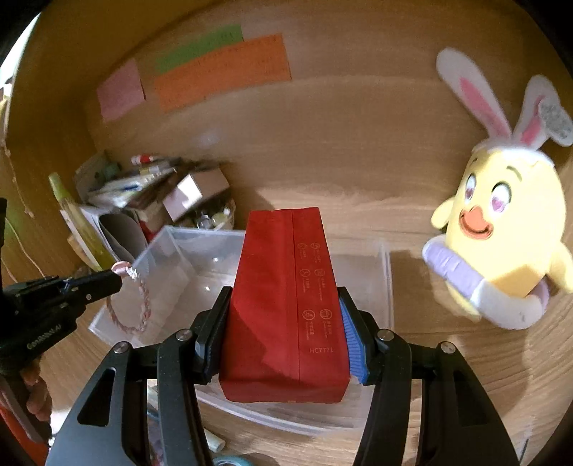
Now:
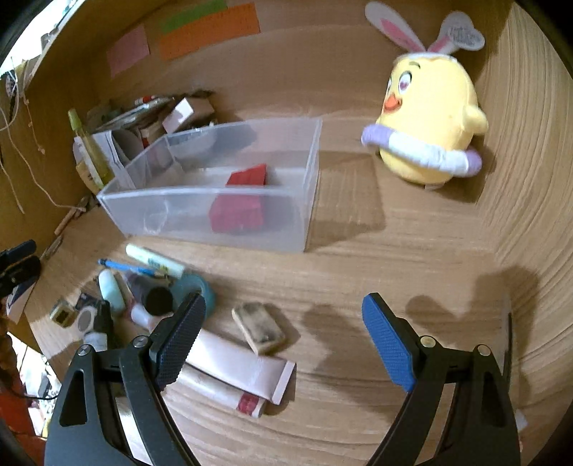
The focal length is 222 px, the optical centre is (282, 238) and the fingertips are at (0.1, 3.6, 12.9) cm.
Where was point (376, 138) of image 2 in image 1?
[456, 281]
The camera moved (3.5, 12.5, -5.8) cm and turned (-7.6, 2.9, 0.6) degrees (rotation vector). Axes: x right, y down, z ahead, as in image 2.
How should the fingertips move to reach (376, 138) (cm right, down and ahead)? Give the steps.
In image 1: (456, 281)
Lens distortion: too large to triangulate
Depth by eye ~ 21.1 cm
Right of the camera ~ 10.4 cm
Down from the camera ~ -11.0 cm
Offset = (right, down, depth) - fingertips = (10.4, -11.0, 21.1) - (0.1, 3.6, 12.9) = (10.3, -14.6, 8.2) cm
Between the fingers? no
